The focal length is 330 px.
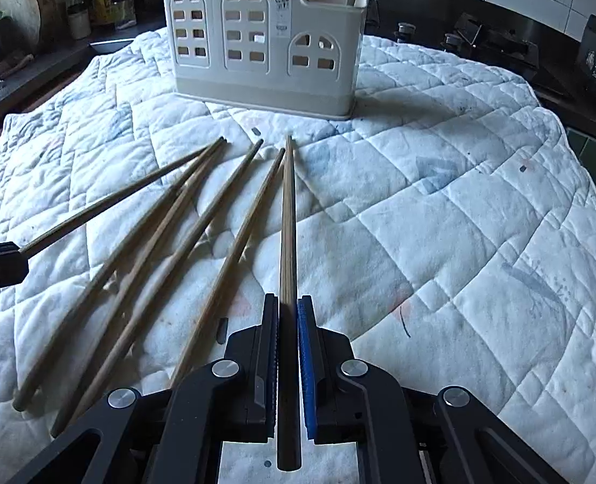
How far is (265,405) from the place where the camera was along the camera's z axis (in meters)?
0.072

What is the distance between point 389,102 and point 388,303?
24.4 cm

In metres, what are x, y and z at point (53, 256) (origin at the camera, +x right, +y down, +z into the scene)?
(-0.159, 0.012, 0.176)

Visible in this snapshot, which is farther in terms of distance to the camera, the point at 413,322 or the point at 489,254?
the point at 489,254

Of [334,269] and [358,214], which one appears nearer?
[334,269]

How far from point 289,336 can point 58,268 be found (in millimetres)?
158

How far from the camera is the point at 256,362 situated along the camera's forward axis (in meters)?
0.086

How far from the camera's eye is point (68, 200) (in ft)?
0.693

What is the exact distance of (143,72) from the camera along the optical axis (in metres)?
0.377

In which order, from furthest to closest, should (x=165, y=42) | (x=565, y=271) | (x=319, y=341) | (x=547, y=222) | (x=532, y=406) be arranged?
(x=165, y=42)
(x=547, y=222)
(x=565, y=271)
(x=532, y=406)
(x=319, y=341)

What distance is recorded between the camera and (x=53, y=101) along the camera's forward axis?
343 mm

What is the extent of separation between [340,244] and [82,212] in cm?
17.4

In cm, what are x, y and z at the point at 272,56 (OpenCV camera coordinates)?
(-2.1, -16.1, 25.8)

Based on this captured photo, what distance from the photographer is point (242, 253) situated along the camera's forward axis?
7.41 inches

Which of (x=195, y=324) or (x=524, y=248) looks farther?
(x=524, y=248)

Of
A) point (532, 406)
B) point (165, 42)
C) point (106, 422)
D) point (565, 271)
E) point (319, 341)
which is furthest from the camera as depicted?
point (165, 42)

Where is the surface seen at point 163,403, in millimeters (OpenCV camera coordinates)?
(-34, 42, 73)

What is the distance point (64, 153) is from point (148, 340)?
0.228m

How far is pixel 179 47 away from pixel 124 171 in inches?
5.80

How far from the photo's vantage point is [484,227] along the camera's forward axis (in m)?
0.213

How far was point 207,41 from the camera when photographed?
261 mm

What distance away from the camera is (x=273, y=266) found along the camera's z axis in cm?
18.4

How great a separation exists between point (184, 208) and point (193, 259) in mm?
44
